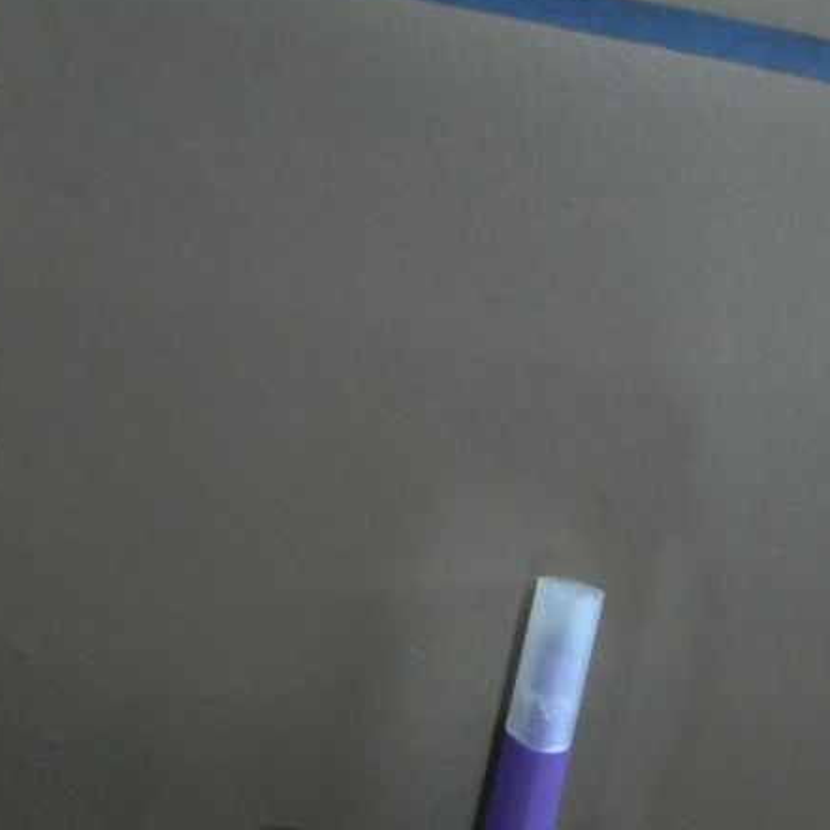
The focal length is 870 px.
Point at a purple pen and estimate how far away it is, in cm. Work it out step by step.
Location: (563, 623)
Opposite edges: (510, 700), (576, 715)
Size in pixels = sqrt((576 - 510)^2 + (715 - 700)^2) = 68 px
True size ≈ 1.5 cm
Distance from the camera = focal length * true size / size in pixels = 870 * 1.5 / 68 = 19.2 cm
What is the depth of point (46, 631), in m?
0.194
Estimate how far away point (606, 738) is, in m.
0.208
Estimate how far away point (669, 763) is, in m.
0.209
